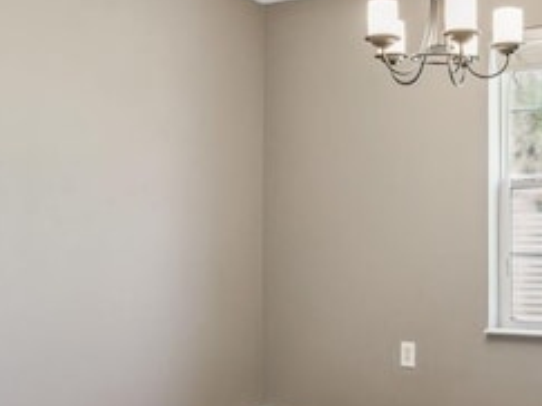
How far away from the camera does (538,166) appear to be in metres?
4.03

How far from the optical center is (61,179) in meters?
3.88

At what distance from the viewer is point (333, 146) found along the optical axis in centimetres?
464

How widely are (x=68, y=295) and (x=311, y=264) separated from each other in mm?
1351

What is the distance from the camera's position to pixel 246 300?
478cm

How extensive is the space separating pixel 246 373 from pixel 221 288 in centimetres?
51

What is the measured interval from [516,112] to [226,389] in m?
2.10

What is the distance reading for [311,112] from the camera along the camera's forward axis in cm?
474

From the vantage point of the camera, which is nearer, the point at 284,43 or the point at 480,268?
the point at 480,268

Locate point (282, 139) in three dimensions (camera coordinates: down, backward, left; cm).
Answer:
(-35, -485, -7)

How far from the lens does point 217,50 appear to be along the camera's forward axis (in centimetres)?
467

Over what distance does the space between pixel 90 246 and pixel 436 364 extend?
1.73 metres

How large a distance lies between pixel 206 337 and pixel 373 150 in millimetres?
1307

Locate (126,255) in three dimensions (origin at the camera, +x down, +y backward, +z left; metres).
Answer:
(0.25, -4.15, 0.66)

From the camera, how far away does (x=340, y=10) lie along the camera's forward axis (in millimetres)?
4646

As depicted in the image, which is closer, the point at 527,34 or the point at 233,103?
the point at 527,34

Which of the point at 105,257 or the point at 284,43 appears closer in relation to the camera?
the point at 105,257

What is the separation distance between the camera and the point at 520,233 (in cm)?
406

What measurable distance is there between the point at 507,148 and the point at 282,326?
5.24 ft

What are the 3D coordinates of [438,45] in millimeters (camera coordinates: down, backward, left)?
(-544, -2947, -579)

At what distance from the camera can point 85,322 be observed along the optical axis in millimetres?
3950
